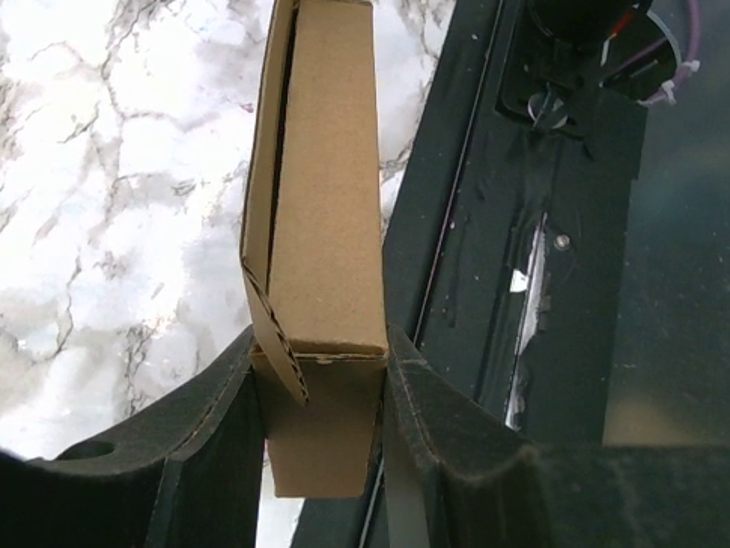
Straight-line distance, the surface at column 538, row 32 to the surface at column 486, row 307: 21.8 centimetres.
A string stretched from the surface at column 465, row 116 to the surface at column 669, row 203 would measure 16.0 centimetres.
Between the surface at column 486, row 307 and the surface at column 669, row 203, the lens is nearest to the surface at column 486, row 307.
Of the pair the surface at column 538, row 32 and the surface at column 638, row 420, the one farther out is the surface at column 538, row 32.
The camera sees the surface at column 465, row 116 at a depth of 41.0 centimetres.
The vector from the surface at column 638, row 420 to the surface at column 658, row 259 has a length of 11.3 centimetres.
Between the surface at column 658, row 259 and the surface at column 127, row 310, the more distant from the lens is the surface at column 658, row 259.
